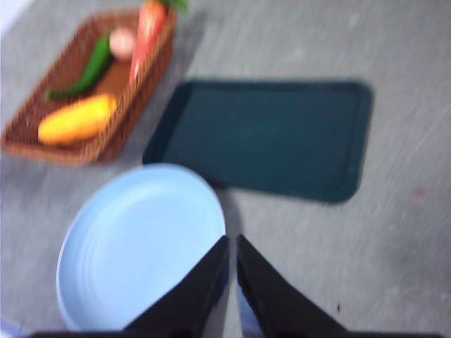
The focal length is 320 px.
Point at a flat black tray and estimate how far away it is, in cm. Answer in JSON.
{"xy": [264, 138], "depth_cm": 37.8}
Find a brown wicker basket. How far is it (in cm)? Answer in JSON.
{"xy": [43, 151], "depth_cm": 40.1}
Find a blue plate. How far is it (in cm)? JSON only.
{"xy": [141, 243], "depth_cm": 36.4}
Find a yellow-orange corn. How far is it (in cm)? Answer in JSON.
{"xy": [77, 120], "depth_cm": 43.6}
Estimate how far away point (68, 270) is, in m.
0.350
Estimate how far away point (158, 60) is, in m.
0.462
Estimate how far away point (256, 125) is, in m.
0.391
